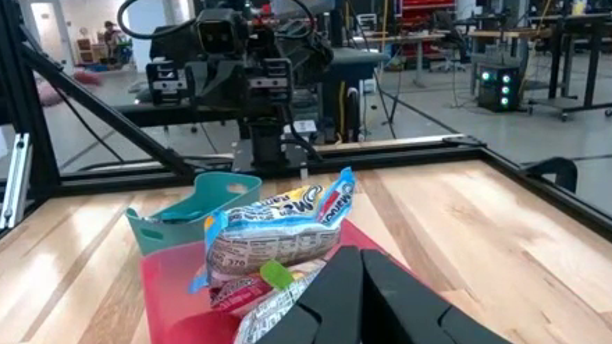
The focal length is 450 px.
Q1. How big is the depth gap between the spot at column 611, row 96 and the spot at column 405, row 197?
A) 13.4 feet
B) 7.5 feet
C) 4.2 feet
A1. A) 13.4 feet

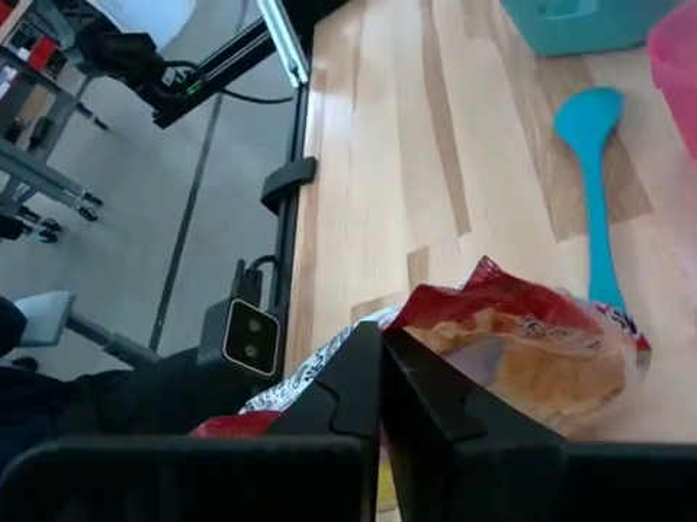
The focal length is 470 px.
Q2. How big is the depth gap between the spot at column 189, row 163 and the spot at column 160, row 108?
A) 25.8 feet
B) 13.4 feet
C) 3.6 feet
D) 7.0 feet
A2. D) 7.0 feet

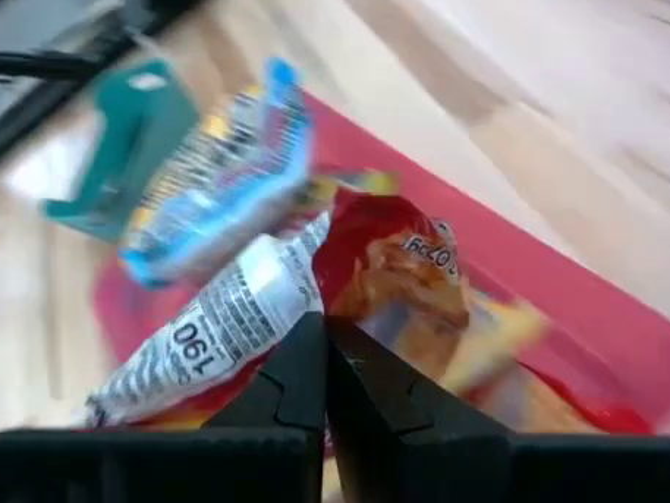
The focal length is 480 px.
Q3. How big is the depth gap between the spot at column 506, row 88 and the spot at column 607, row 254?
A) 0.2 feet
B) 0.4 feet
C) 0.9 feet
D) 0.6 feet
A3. A) 0.2 feet

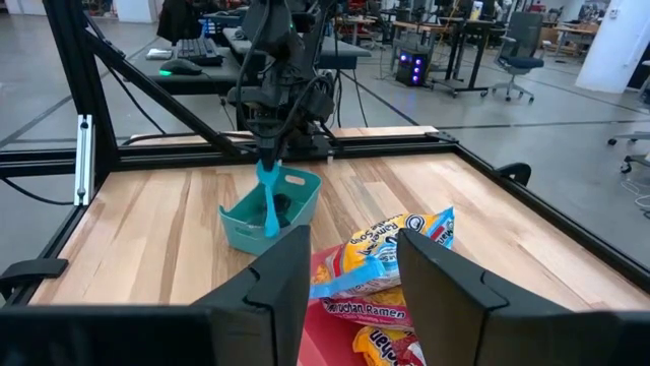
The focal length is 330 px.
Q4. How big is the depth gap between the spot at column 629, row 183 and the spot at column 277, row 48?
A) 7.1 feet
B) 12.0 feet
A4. A) 7.1 feet

